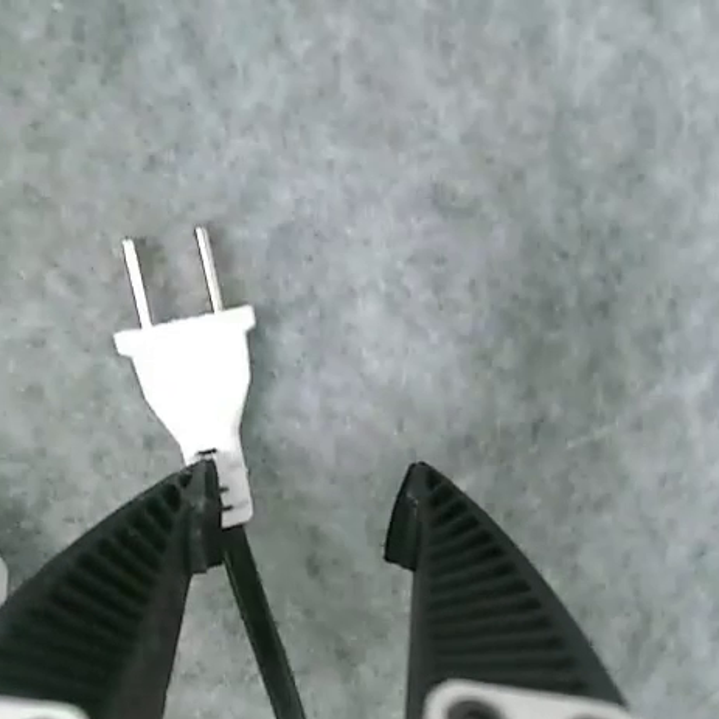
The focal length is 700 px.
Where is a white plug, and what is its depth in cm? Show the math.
Location: (193, 361)
Endpoints: (137, 376), (248, 377)
Span in the image = sqrt((248 - 137)**2 + (377 - 376)**2) = 111 px
True span ~ 2.2 cm
Depth = focal length * true span / span in the image = 700 * 2.2 / 111 = 13.9 cm
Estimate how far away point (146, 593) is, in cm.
10.1
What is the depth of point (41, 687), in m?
0.081
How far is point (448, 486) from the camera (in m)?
0.120
